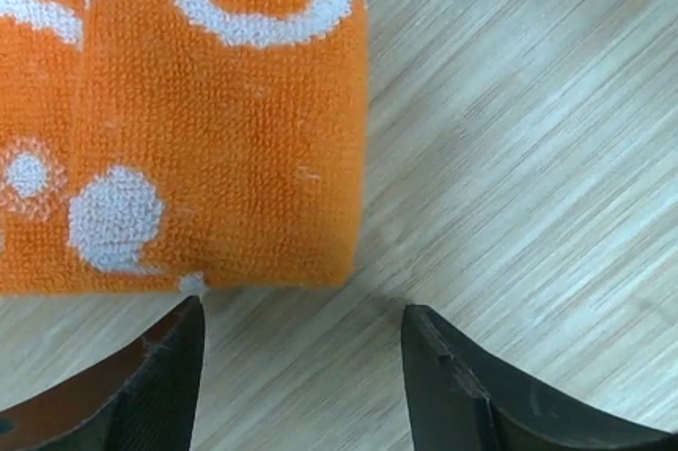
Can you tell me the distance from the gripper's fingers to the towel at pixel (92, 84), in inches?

approx. 2.8 inches

